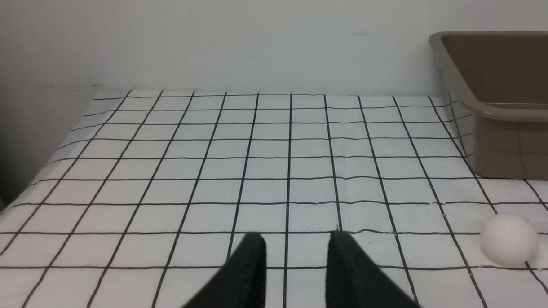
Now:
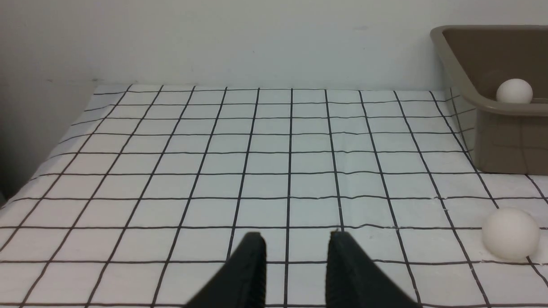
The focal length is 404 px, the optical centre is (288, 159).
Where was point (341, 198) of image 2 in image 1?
[340, 203]
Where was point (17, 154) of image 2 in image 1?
[17, 159]
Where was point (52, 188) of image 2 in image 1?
[52, 193]
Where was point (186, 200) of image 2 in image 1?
[185, 205]
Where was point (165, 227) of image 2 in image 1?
[164, 232]
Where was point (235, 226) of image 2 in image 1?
[234, 231]
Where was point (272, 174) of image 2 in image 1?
[271, 179]
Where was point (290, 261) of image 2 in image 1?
[289, 266]
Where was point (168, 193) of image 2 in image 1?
[167, 198]
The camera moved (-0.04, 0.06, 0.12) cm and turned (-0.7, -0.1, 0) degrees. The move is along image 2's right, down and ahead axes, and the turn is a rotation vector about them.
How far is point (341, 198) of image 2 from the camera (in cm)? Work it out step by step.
Match in image 1: (340, 203)
Lens distortion: small
With the camera's turn undone = (340, 203) rotated by (0.7, 0.1, 0) degrees = (341, 198)
Parallax in x = 341 − 341 = 0 px, too small to triangulate
Depth ≈ 37.8 cm
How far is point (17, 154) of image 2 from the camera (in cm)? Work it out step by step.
Match in image 1: (17, 159)
Lens distortion: small
With the camera's turn undone = (17, 159) rotated by (0.7, 0.1, 0) degrees = (18, 154)
Parallax in x = 18 − 17 = 1 px, too small to triangulate
Depth ≈ 67.9 cm
